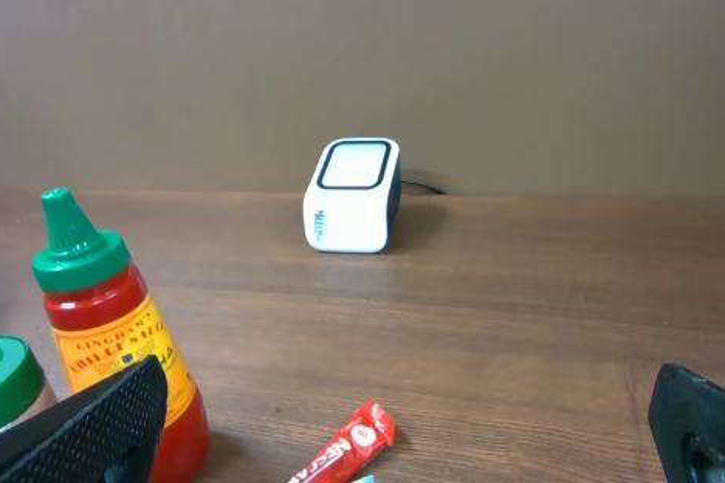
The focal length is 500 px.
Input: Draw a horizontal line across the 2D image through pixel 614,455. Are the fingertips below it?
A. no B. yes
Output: A. no
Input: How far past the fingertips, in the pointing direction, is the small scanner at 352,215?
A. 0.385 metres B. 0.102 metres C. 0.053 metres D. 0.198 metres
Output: A. 0.385 metres
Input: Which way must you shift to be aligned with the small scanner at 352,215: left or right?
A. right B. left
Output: B. left
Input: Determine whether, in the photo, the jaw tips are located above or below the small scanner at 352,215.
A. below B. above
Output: A. below
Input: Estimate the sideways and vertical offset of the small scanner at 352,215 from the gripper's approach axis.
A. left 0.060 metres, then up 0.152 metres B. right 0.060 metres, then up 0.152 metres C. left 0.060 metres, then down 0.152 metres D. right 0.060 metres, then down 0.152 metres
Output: C. left 0.060 metres, then down 0.152 metres
